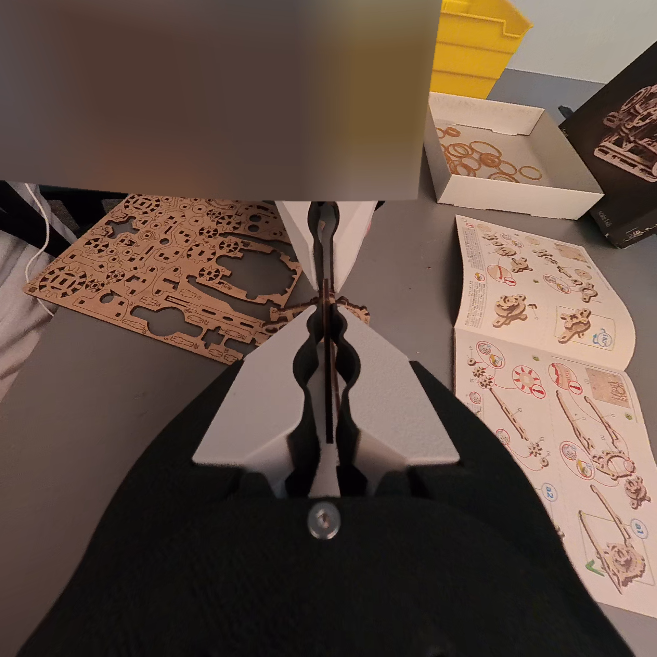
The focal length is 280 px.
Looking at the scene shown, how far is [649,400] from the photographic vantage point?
21.4 cm

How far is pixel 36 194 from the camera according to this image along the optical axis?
0.806 ft

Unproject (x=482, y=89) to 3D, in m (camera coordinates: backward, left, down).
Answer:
(-0.372, -0.208, -0.323)

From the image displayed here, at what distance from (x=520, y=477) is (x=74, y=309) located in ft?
0.880

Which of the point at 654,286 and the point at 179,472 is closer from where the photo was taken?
the point at 179,472

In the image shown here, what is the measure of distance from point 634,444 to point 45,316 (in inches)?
18.76

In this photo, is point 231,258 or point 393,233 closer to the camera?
point 231,258

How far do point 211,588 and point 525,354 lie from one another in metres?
0.251

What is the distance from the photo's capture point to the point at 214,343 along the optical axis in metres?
0.200

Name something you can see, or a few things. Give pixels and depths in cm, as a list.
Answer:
- thin flat wooden strip (329, 391): 14.3 cm
- white box (515, 192): 29.0 cm
- yellow bin (473, 53): 33.8 cm
- dark product box (626, 142): 29.2 cm

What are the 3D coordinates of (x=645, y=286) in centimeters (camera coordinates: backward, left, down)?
(-27.7, -31.8, -4.2)

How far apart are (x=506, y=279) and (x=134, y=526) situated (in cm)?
27.9

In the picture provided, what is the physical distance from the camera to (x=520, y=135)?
405mm

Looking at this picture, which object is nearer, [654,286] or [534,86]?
[654,286]

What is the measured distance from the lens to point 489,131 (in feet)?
1.311

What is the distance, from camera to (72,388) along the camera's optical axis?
0.175 metres

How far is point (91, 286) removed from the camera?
0.209 meters

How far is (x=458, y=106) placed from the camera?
1.239ft
